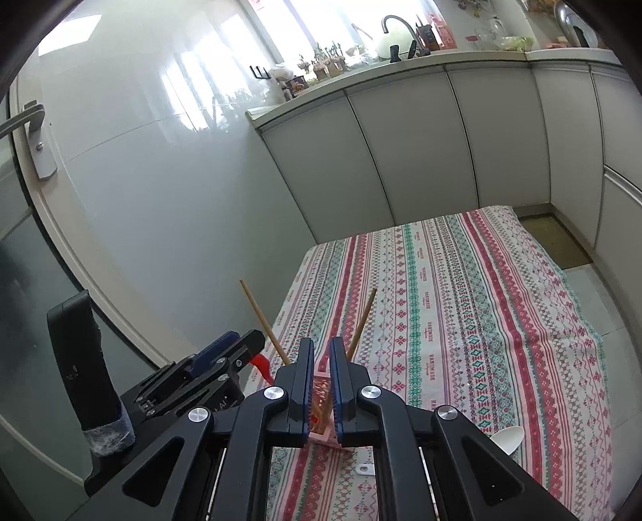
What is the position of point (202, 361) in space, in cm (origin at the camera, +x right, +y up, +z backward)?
(-9.9, -6.6, -18.0)

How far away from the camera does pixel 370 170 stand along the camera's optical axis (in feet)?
3.061

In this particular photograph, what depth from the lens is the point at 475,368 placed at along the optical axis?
0.929 ft

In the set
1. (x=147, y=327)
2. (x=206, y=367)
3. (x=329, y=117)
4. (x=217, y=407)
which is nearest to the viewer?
(x=217, y=407)

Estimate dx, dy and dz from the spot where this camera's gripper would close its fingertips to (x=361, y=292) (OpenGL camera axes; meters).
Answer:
(0.079, 0.014, -0.381)

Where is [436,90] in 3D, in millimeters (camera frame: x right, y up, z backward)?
(421, 708, -634)

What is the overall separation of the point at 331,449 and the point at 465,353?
0.234m

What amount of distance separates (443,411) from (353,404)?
3.1cm

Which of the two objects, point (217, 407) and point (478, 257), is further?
point (478, 257)

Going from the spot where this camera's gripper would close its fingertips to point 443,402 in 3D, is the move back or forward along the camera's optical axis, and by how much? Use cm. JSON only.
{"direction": "forward", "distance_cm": 14.3}

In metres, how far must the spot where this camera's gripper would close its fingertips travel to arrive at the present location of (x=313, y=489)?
0.265

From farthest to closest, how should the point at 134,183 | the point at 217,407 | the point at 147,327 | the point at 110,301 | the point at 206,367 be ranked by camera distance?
1. the point at 134,183
2. the point at 147,327
3. the point at 110,301
4. the point at 206,367
5. the point at 217,407

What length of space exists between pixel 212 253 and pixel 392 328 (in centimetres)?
50.8

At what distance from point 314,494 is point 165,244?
0.585 m

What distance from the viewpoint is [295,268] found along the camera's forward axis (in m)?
1.029

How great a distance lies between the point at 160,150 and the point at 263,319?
0.569 metres

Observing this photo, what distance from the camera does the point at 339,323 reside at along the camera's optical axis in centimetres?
47.1

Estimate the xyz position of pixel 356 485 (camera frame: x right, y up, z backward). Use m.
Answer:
(0.042, -0.256, -0.231)

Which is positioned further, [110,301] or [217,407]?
[110,301]

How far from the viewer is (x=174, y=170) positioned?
53.1 centimetres

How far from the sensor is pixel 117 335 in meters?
0.286

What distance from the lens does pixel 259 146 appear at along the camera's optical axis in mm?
897

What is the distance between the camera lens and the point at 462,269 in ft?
1.426

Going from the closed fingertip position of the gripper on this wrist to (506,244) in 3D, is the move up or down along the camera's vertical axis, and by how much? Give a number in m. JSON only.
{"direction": "up", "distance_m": 0.118}

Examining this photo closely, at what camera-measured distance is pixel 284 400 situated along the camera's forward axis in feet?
0.252

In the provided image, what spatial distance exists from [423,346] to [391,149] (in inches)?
31.72

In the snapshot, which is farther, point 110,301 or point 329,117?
point 329,117
